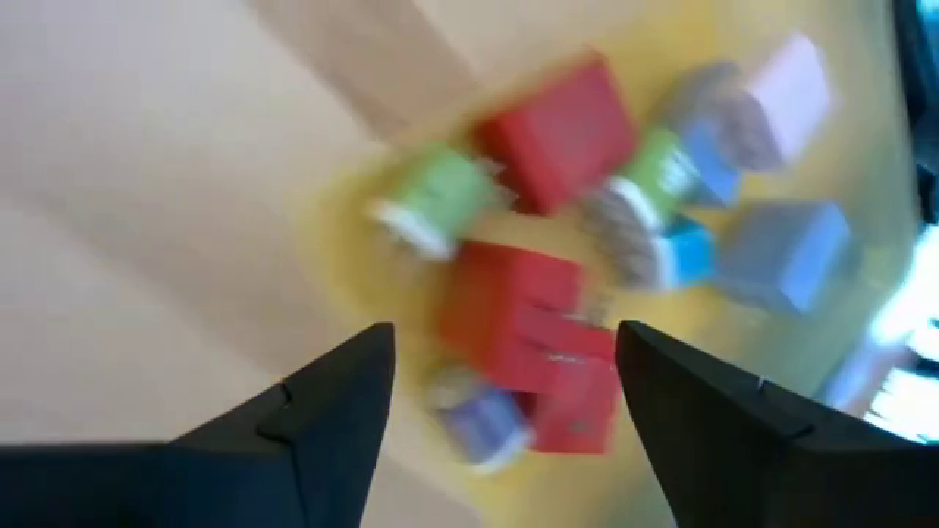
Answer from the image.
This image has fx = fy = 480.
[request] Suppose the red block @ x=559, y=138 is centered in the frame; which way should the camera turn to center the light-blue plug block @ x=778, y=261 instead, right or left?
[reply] right
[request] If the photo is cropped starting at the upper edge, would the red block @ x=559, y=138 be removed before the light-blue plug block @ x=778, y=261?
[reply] yes
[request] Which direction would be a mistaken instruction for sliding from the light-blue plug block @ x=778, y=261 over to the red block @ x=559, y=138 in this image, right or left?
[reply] right
